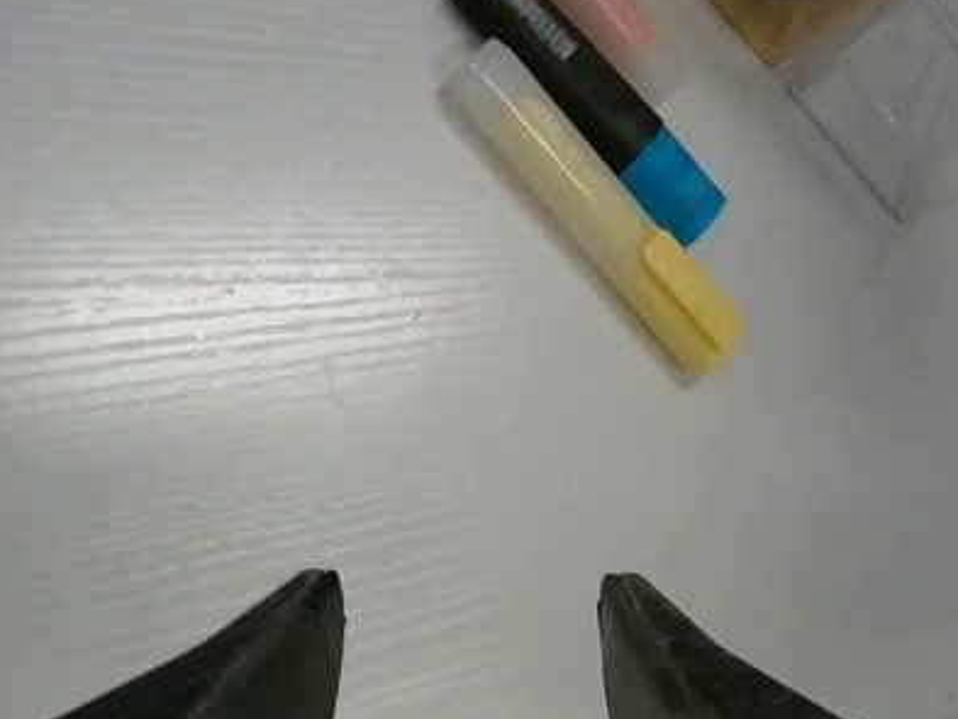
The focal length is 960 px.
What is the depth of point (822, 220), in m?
0.348
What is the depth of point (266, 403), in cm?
23.3
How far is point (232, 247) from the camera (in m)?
0.234
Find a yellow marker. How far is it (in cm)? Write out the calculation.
Pixel: (503, 101)
Edges: (471, 64), (724, 354)
Size in pixels = √((724 − 471)² + (354 − 64)²) = 385 px
Physical size ≈ 11.2 cm
Depth = focal length × physical size ÷ size in pixels = 960 × 11.2 ÷ 385 = 27.9 cm
